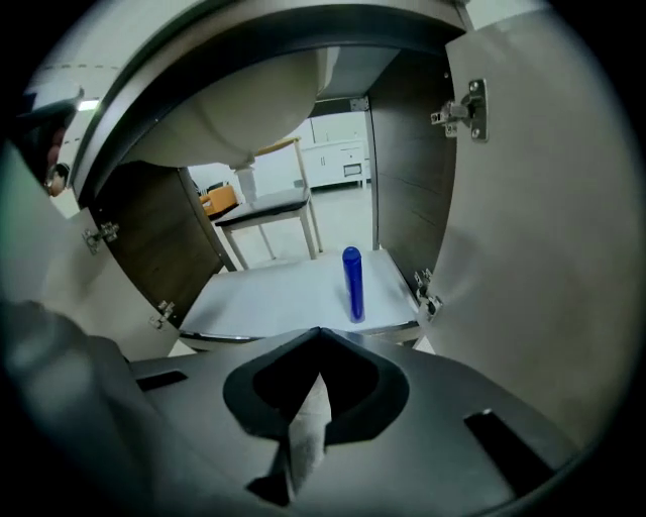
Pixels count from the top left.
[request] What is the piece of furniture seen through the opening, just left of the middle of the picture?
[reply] It is a chair with a dark seat and light-coloured legs.
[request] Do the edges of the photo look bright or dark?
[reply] Dark, especially the corners.
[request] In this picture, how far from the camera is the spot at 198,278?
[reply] 48.6 cm
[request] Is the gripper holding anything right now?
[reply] No, the gripper doesn't appear to be holding anything.
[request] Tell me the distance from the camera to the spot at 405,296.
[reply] 35.4 cm
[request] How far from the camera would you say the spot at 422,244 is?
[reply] 27.0 cm
